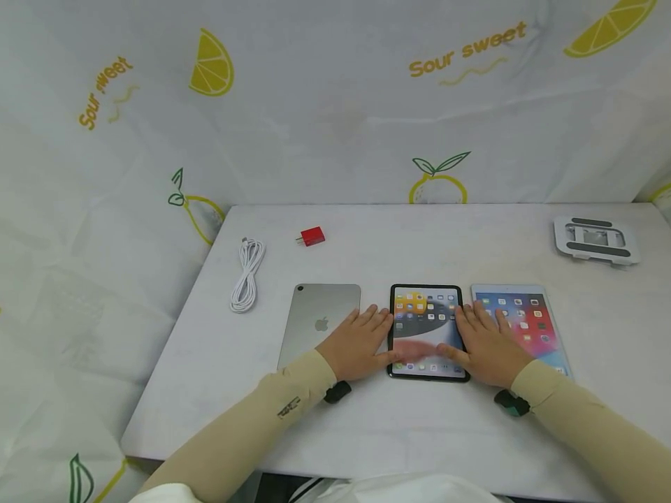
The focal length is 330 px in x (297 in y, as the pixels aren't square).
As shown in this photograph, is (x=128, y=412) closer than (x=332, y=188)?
Yes

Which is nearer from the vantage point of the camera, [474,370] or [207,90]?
[474,370]

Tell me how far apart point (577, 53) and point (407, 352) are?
59.3 cm

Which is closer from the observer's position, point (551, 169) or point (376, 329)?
point (376, 329)

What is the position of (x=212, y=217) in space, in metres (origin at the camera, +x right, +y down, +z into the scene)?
(-0.305, -0.095, 0.837)

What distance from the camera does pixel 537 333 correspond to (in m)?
0.53

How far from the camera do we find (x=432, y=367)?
52.9 centimetres

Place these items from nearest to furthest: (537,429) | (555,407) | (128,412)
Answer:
(555,407), (537,429), (128,412)

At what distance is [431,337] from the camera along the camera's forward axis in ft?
1.83

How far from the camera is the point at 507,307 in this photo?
570mm

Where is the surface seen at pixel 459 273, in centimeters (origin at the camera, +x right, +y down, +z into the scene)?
(24.2, 4.7, 62.4)

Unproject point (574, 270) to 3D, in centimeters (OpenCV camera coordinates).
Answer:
(45.4, 4.1, 59.0)

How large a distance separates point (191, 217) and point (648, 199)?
1004 mm

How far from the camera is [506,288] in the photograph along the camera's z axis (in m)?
0.59

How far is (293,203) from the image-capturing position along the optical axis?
0.82 metres

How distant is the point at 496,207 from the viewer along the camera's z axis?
0.73m

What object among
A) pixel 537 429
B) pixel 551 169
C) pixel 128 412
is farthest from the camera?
pixel 551 169

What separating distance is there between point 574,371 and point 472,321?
0.18 meters

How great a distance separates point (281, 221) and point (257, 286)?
0.637 feet

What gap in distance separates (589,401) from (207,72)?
743 mm

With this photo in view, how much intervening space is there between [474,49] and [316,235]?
1.530 ft

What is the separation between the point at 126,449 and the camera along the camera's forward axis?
1.738ft

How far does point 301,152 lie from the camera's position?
0.68 metres
